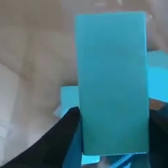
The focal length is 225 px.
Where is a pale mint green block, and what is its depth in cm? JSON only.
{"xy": [112, 73], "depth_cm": 9.2}
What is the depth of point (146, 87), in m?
0.092
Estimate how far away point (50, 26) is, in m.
0.162
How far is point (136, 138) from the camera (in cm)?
9.3
